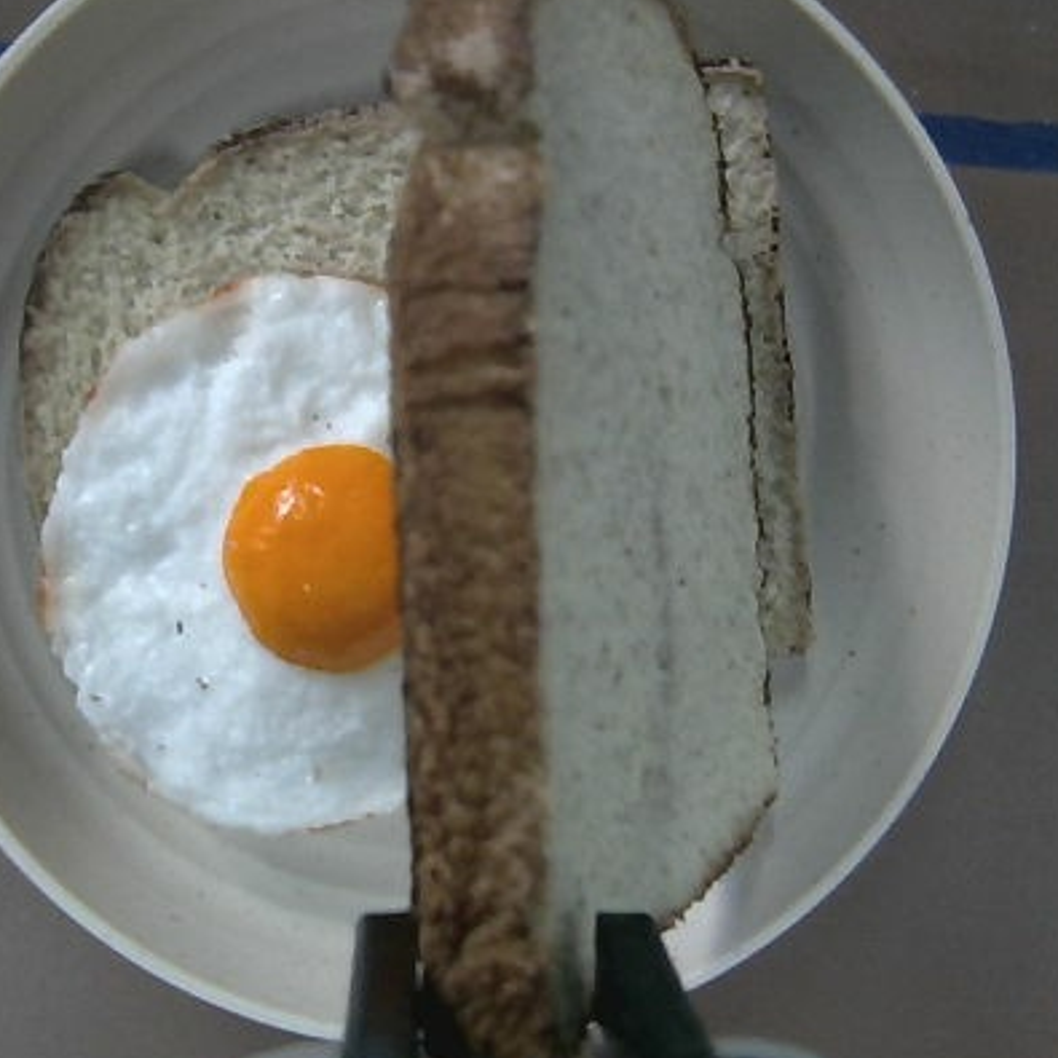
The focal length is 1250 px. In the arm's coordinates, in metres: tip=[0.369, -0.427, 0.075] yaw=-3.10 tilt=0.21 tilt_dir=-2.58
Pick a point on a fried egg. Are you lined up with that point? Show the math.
Fried egg: at (223, 520)
Going straight down, the gripper lands at: (506, 989)
Error right in the image ≈ -0.033 m
Error up in the image ≈ 0.061 m
Image right, in the arm's axes = (cos(yaw), sin(yaw)) = (cos(-3.10), sin(-3.10)) = (-0.999, -0.042)
Image up, in the arm's axes = (-sin(yaw), cos(yaw)) = (0.042, -0.999)
Move = error right × image right + error up × image up = -0.033 × (-0.999, -0.042) + 0.061 × (0.042, -0.999) = (0.036, -0.060) m
Target = tip + move = (0.369, -0.427) + (0.036, -0.060) = (0.405, -0.487) m
Distance to move = √(0.036² + (-0.060)²) = 0.070 m
Lined up (within 0.02 m)? 0.070 ≥ 0.02, so no
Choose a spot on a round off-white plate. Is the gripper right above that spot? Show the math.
Round off-white plate: at (253, 12)
Going straight down, the gripper lands at: (506, 989)
Error right in the image ≈ -0.026 m
Error up in the image ≈ 0.145 m
Image right, in the arm's axes = (cos(yaw), sin(yaw)) = (cos(-3.10), sin(-3.10)) = (-0.999, -0.042)
Image up, in the arm's axes = (-sin(yaw), cos(yaw)) = (0.042, -0.999)
Move = error right × image right + error up × image up = -0.026 × (-0.999, -0.042) + 0.145 × (0.042, -0.999) = (0.032, -0.144) m
Target = tip + move = (0.369, -0.427) + (0.032, -0.144) = (0.401, -0.571) m
Distance to move = √(0.032² + (-0.144)²) = 0.148 m
Lined up (within 0.02 m)? 0.148 ≥ 0.02, so no
